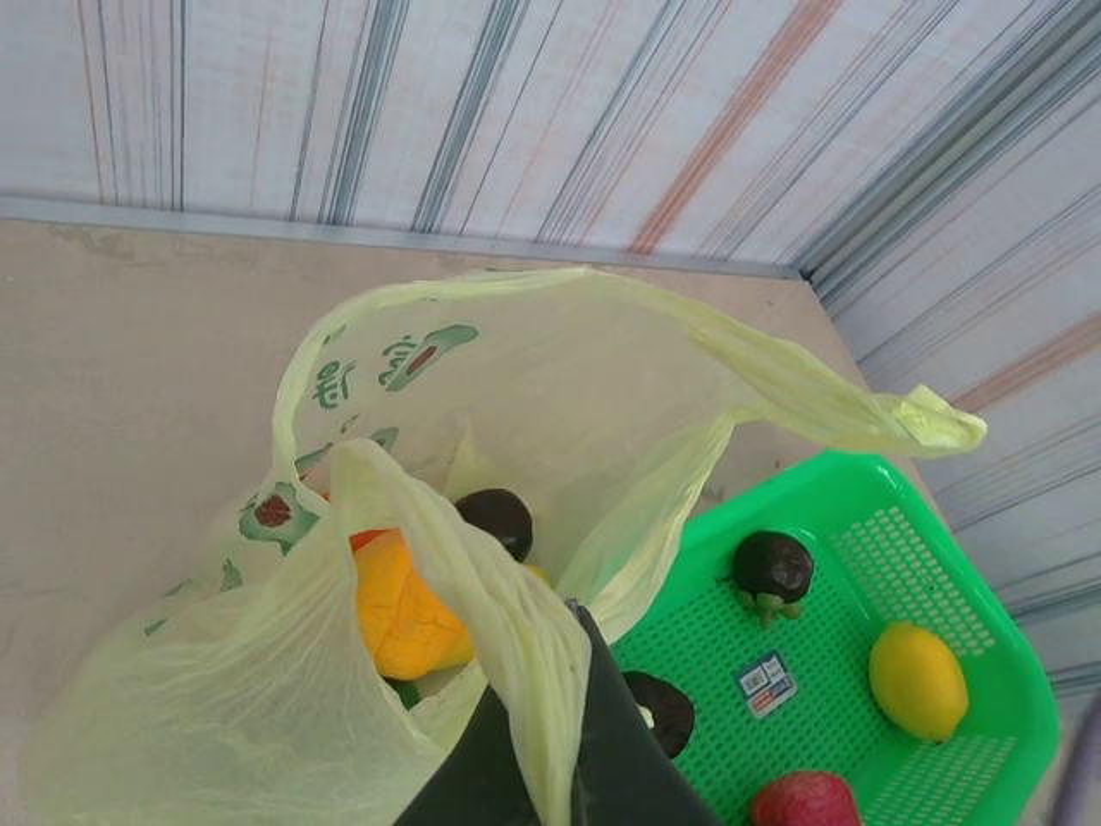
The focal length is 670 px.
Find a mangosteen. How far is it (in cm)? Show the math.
Position in the image: (775, 567)
Edge pixels: (773, 532), (773, 616)
Size in the image = 616 - 532 = 84 px
Real size ≈ 6.6 cm
Distance from the camera = focal length * real size / size in the image = 670 * 6.6 / 84 = 52.6 cm
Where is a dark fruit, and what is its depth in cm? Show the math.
Position in the image: (494, 508)
Edge pixels: (472, 494), (532, 540)
Size in the image = sqrt((532 - 472)^2 + (540 - 494)^2) = 76 px
Real size ≈ 4.8 cm
Distance from the camera = focal length * real size / size in the image = 670 * 4.8 / 76 = 42.3 cm
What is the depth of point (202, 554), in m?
0.40
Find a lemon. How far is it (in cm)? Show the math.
Position in the image: (916, 671)
Edge pixels: (892, 720), (944, 643)
Size in the image = sqrt((944 - 892)^2 + (720 - 643)^2) = 93 px
Real size ≈ 7.6 cm
Distance from the camera = focal length * real size / size in the image = 670 * 7.6 / 93 = 54.8 cm
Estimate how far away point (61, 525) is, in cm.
37.8
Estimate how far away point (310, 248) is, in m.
0.56
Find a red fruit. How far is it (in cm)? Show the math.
Position in the image: (804, 799)
Edge pixels: (754, 798), (854, 798)
Size in the image = 854 - 754 = 100 px
Real size ≈ 6.2 cm
Distance from the camera = focal length * real size / size in the image = 670 * 6.2 / 100 = 41.5 cm
